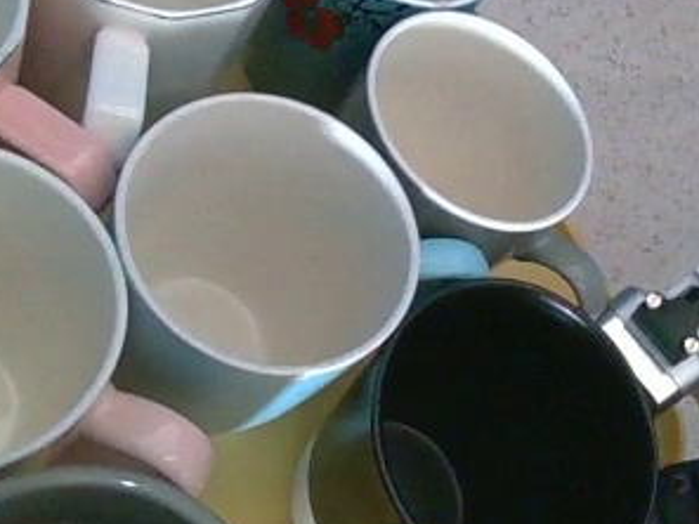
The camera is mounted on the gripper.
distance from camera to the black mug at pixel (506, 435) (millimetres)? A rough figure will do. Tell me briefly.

312mm from the camera.

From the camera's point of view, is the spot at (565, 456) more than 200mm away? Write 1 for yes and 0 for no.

1

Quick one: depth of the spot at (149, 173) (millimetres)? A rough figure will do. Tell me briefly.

Close to 245mm.

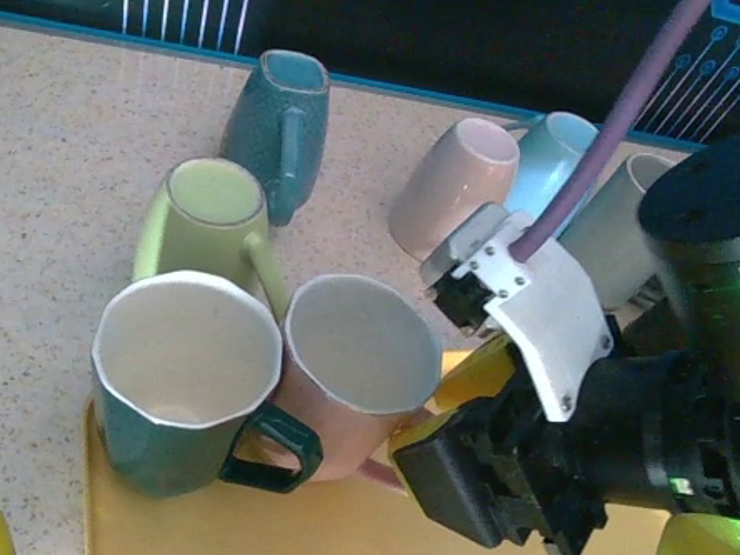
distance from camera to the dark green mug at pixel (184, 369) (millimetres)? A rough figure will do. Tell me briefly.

322mm from the camera.

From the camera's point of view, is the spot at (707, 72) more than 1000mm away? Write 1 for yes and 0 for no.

0

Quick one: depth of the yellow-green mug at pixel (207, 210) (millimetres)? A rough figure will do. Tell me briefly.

Close to 357mm.

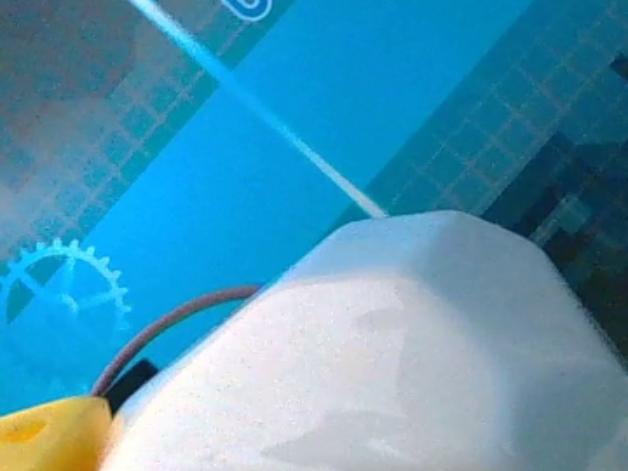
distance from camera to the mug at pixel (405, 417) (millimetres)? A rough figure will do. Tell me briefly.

61mm from the camera.

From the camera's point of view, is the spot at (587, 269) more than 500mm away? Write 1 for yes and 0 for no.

1

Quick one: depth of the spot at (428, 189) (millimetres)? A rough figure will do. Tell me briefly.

Close to 717mm.

